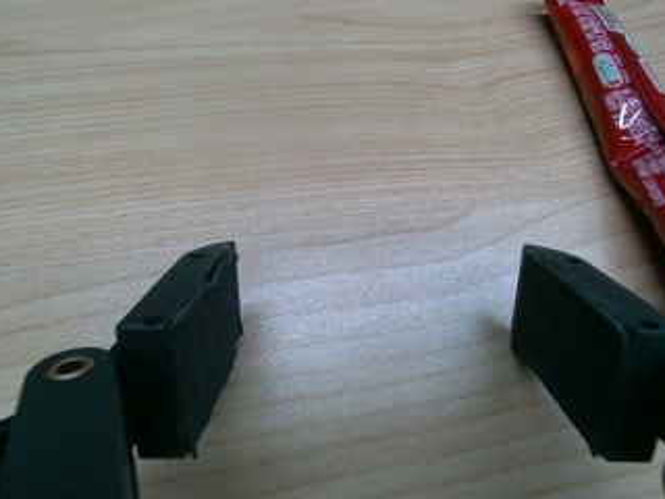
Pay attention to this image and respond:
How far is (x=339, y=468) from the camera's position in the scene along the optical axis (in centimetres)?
9.3

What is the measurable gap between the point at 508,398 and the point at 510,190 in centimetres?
5.8

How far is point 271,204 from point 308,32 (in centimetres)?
7.6

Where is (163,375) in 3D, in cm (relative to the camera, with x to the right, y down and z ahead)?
(-2.5, 1.9, 6.7)

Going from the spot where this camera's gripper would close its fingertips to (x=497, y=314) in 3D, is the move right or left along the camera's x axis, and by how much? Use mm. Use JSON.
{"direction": "right", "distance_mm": 30}

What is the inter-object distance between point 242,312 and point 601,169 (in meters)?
0.110

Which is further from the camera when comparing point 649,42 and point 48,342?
point 649,42

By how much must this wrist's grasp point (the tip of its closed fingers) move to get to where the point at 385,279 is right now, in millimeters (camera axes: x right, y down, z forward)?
(3, 0, 0)

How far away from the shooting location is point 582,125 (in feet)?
0.460

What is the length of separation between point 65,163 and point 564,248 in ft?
0.468

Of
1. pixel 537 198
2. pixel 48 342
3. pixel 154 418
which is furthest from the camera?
pixel 537 198

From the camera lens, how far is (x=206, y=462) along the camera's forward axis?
93mm

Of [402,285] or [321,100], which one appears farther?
[321,100]

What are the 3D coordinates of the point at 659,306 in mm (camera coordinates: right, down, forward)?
(82, 14, 112)

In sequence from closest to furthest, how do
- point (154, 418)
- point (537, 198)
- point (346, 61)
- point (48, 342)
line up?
point (154, 418) → point (48, 342) → point (537, 198) → point (346, 61)

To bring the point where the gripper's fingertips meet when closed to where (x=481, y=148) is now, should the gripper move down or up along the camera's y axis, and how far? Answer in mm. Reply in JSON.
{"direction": "up", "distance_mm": 38}

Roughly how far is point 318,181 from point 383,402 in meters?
0.063

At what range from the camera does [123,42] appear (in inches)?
6.28

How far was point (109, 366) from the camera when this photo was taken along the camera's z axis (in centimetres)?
6.3

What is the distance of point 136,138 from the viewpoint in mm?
137

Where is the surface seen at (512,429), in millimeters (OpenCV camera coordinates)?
(39, 39, 96)

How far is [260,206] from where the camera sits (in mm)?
125

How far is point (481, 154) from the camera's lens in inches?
5.28

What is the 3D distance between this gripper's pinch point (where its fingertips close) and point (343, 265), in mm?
8

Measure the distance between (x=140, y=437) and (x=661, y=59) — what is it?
0.194 meters

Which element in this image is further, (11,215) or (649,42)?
(649,42)

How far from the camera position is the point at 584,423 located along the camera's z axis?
0.070m
